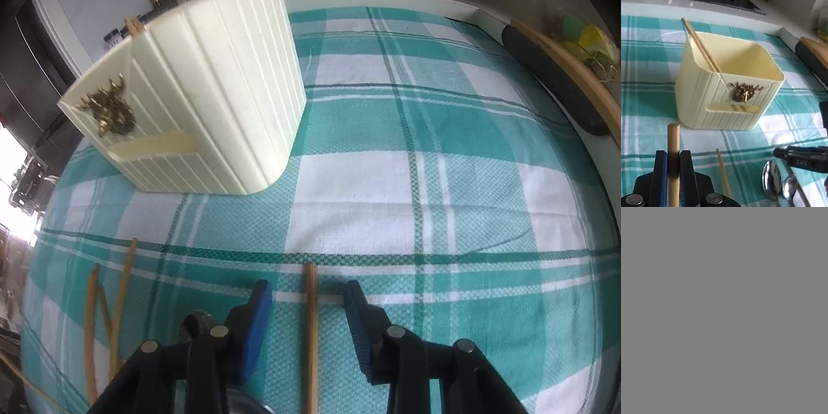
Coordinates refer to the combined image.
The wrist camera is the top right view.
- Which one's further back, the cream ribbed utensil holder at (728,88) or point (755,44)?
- point (755,44)
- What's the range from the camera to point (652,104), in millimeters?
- 380 millimeters
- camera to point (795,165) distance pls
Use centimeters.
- 30.5 centimeters
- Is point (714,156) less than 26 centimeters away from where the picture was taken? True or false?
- false
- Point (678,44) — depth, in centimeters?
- 57.0 centimeters
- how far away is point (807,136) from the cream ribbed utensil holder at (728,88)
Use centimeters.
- 26.6 centimeters
